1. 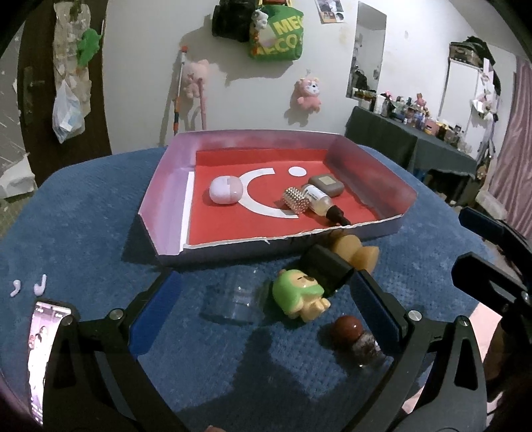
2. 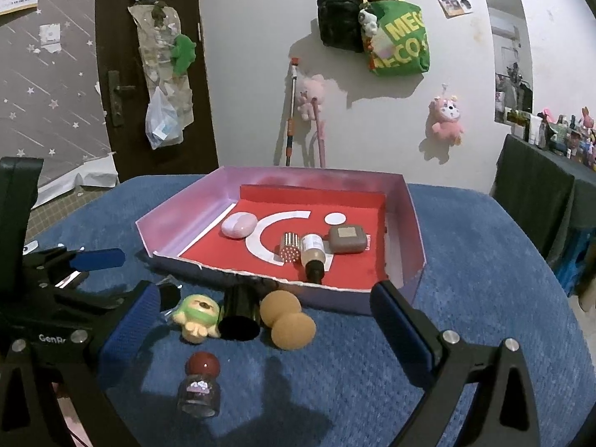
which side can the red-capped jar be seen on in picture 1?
right
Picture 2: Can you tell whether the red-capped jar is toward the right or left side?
left
